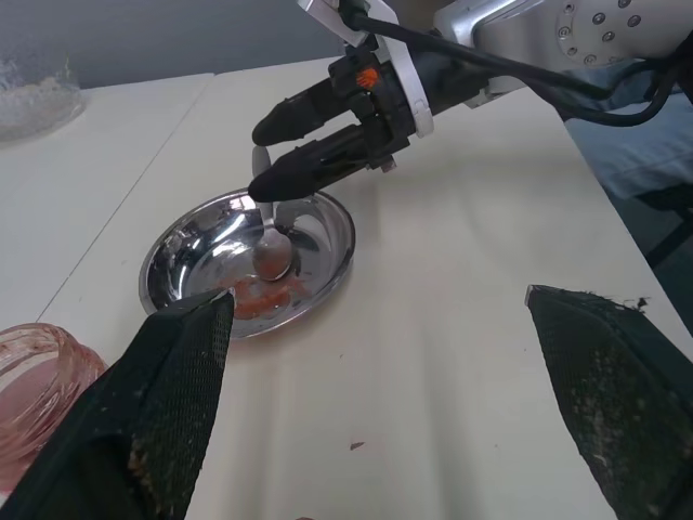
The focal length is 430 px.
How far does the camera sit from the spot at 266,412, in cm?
About 22.7 centimetres.

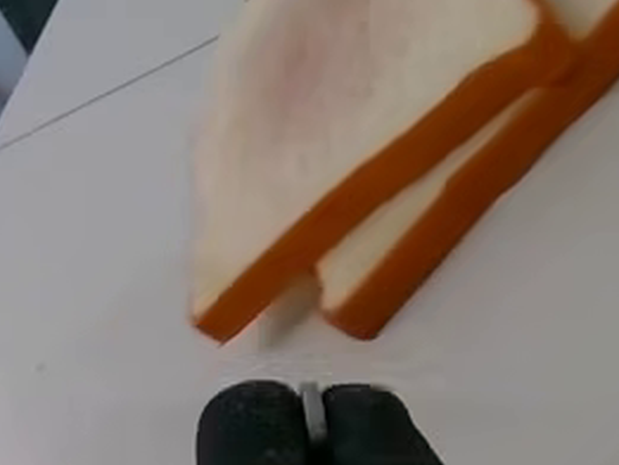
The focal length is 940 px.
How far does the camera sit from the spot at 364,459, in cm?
About 7.9 centimetres.

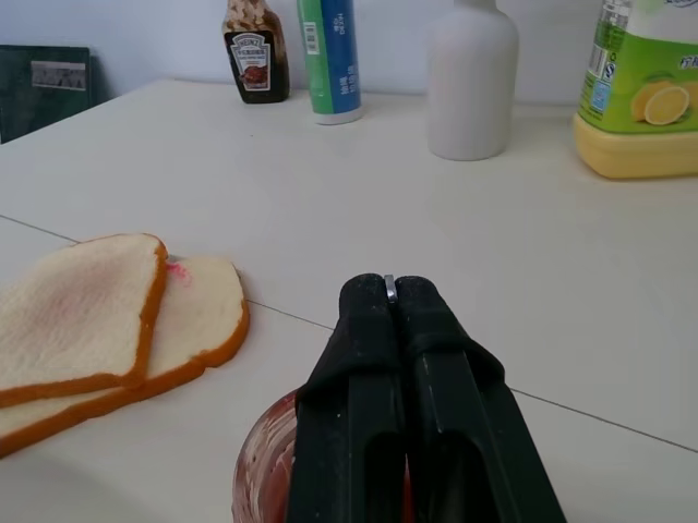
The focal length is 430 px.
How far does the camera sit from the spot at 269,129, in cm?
About 54.6 centimetres.

